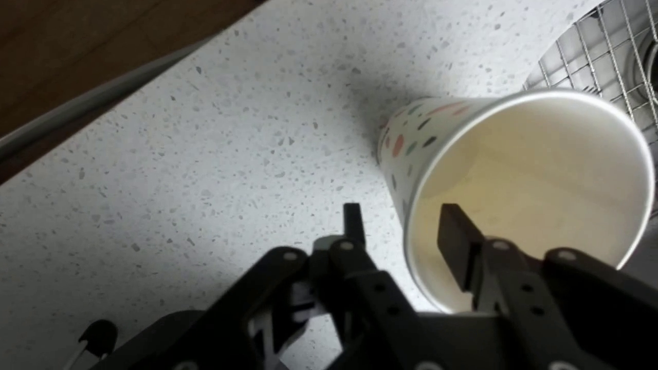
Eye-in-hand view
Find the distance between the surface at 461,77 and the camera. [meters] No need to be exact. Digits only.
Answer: 0.22
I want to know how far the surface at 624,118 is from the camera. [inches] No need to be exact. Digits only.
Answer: 5
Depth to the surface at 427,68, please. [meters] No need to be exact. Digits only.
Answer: 0.22
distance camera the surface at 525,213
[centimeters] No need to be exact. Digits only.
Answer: 18
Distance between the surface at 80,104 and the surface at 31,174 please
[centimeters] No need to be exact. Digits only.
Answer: 8
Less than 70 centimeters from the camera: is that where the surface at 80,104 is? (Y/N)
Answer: Y
